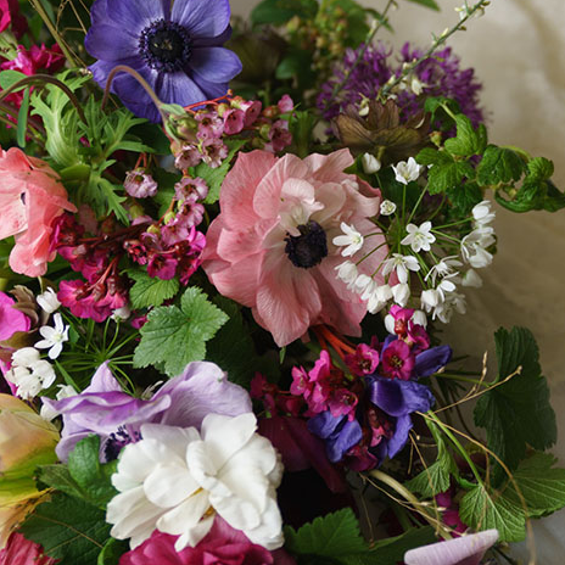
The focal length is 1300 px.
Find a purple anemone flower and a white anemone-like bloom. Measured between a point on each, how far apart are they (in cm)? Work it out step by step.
Purple anemone flower: pixel (154, 408), depth ≈ 52.6 cm
White anemone-like bloom: pixel (197, 482), depth ≈ 51.1 cm
Gap across the image ≈ 3.3 cm
Depth gap = 52.6 - 51.1 = 1.5 cm
Distance = √(gap across the image² + depth gap²) = √(3.3² + 1.5²) = 3.6 cm
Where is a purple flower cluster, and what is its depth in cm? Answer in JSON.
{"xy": [384, 67], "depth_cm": 70.3}
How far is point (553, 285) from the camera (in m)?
0.778
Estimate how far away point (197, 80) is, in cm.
59.4
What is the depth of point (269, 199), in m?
0.545
